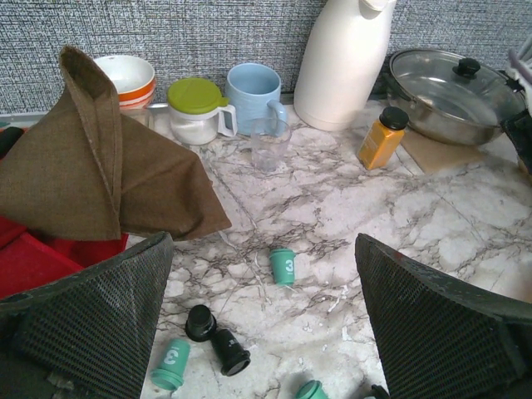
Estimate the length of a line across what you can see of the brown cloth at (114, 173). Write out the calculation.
Actual size ≈ 26.4 cm
Edges: (32, 128), (217, 229)
Size in pixels = √((217 - 32)² + (229 - 128)²) = 211 px
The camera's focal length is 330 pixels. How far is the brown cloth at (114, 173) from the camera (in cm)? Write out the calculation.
Distance = focal length · actual size / size in pixels = 330 · 26.4 / 211 = 41.3 cm
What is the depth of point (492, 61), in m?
0.788
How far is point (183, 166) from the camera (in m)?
0.472
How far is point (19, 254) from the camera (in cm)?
35.2
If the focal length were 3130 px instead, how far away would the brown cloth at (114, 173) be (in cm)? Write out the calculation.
Distance = focal length · actual size / size in pixels = 3130 · 26.4 / 211 = 391.6 cm
